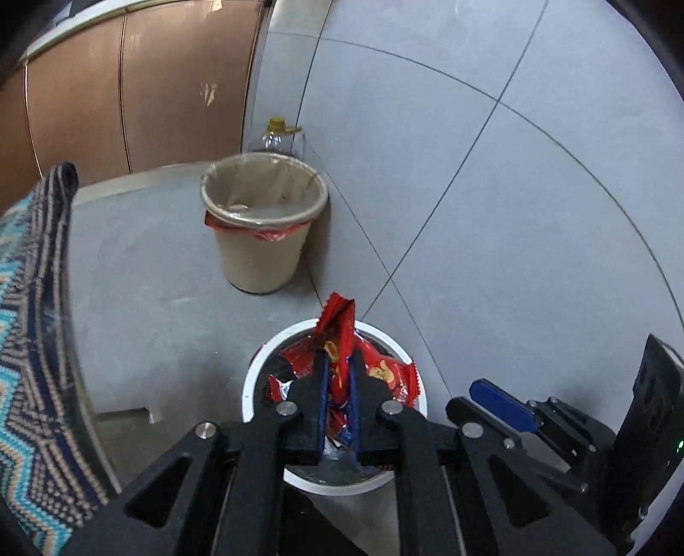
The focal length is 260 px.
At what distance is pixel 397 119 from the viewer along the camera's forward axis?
1.044 ft

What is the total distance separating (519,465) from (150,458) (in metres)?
0.626

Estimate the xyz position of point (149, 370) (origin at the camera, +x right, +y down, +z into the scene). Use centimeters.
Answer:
(-43.9, 19.0, 47.4)

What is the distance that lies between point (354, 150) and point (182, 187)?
75.4 cm

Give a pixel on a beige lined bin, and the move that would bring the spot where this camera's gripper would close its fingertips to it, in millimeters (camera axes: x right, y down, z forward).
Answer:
[263,223], offset (-132, -150, 310)

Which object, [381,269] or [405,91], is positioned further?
[381,269]

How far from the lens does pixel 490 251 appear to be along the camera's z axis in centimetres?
23.8

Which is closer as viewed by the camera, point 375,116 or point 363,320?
point 375,116

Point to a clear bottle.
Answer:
[280,137]

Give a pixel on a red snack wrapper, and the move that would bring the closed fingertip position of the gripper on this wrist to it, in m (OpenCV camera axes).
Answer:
[338,325], offset (0.000, -0.018, -0.015)

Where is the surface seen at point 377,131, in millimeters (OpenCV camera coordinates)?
(63, -254, 366)

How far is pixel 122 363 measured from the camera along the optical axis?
1.495 ft

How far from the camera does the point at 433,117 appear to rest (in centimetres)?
25.9

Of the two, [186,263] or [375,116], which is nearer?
[375,116]

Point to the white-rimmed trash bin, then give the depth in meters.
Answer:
[257, 377], 0.300 meters

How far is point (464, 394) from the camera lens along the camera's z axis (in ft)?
0.961

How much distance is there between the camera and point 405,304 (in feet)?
1.269

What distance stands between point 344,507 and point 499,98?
0.708 m

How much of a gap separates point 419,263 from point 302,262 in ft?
1.591

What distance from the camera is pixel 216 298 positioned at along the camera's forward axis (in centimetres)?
63.4

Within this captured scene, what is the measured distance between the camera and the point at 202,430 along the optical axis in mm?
63
